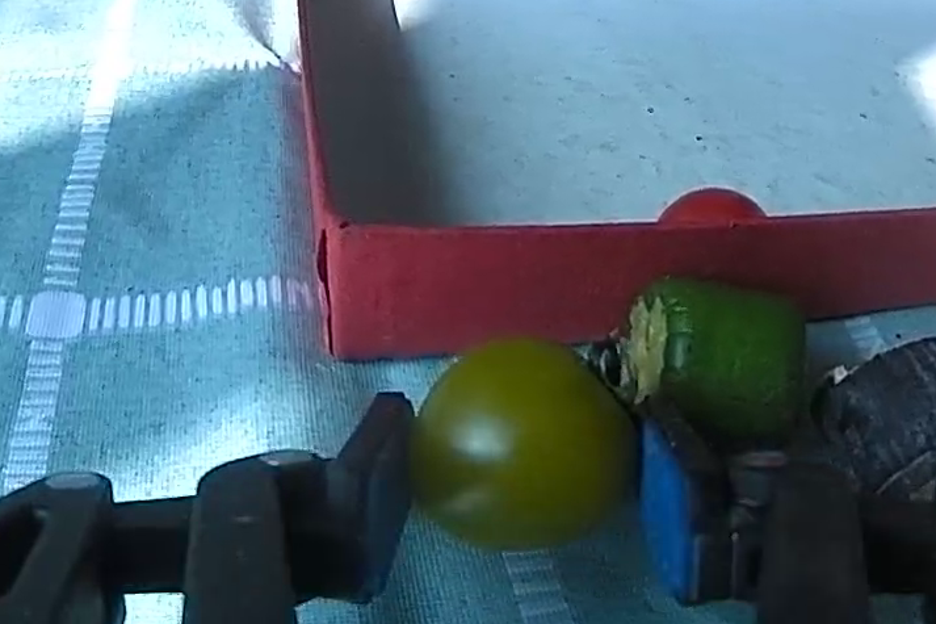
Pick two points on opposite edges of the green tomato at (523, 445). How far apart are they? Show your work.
Real size ~ 3.2 cm
Endpoints: (523, 339), (523, 549)
Apparent size = 549 - 339 = 210 px
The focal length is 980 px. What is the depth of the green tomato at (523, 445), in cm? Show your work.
Depth = focal length * real size / apparent size = 980 * 3.2 / 210 = 14.9 cm
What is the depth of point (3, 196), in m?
0.220
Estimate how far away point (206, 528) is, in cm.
8.4
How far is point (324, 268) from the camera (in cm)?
18.0
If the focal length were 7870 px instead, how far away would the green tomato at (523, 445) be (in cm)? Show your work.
Depth = focal length * real size / apparent size = 7870 * 3.2 / 210 = 119.9 cm
